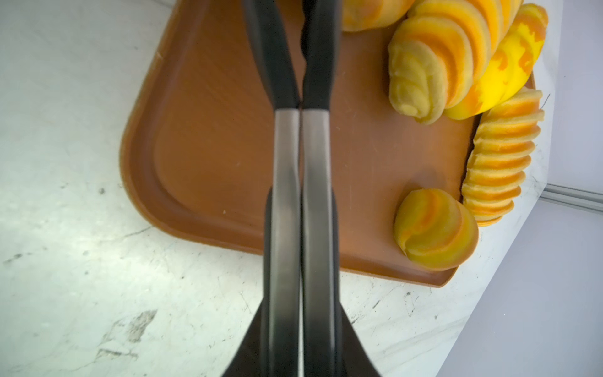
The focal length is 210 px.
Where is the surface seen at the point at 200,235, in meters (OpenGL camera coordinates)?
(-0.047, -0.024, -0.103)

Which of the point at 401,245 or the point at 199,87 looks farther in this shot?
the point at 401,245

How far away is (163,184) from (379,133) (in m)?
0.142

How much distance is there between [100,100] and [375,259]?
0.714 ft

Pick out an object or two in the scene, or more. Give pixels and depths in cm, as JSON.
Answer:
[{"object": "brown tray", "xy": [202, 137], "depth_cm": 10.0}]

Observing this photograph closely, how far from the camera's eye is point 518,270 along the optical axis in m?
0.507

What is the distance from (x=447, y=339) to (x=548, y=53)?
47.8 centimetres

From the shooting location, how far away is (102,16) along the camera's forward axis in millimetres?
76

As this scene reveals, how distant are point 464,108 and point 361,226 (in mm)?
121

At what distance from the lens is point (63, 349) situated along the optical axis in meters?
0.096

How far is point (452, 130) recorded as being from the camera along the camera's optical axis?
211 mm

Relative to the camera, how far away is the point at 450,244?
0.579 ft

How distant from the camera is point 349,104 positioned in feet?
0.453

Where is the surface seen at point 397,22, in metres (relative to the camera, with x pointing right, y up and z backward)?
(0.067, 0.100, -0.141)

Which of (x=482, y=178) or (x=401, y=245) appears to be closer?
(x=401, y=245)

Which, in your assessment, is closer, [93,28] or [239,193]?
[93,28]

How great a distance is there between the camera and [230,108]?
0.103 m

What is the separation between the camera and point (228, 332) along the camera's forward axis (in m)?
0.141
